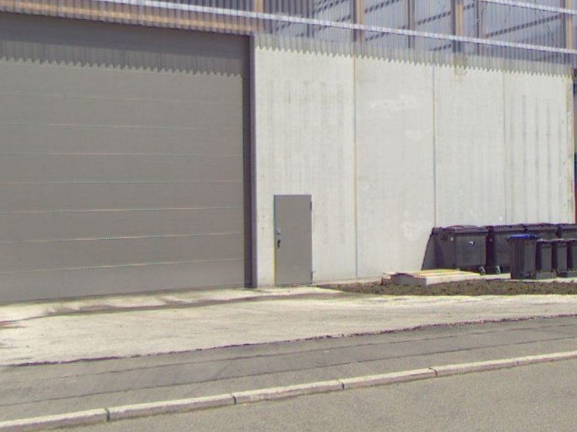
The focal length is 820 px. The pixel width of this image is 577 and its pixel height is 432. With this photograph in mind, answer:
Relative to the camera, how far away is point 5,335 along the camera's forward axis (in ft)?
36.1

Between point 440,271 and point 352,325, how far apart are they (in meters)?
11.3

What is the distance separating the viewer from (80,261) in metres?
18.5

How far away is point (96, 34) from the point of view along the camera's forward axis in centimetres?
1856

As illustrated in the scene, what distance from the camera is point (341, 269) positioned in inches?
840

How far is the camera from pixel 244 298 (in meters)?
17.1

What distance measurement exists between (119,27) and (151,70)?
1.16 m

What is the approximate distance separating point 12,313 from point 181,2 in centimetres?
777

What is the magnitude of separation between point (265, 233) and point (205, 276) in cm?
177

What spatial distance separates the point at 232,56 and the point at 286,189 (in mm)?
3409

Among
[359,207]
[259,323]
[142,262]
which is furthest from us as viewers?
[359,207]

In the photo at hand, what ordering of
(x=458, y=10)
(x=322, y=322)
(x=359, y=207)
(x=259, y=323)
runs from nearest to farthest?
(x=322, y=322)
(x=259, y=323)
(x=359, y=207)
(x=458, y=10)

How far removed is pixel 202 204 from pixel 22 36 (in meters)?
5.40

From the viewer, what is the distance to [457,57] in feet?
75.5

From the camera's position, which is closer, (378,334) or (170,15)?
(378,334)

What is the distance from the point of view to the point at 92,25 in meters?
18.5

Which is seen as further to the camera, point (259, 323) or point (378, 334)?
point (259, 323)

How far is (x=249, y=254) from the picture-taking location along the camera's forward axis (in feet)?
66.5

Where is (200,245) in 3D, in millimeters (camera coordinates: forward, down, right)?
(19825, 659, -2091)

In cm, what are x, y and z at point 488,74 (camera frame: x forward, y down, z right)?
(2353, -399, 586)

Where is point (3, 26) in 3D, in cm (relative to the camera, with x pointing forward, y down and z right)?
(1762, -389, -602)

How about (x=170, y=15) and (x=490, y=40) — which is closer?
(x=170, y=15)

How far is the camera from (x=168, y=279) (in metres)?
19.5
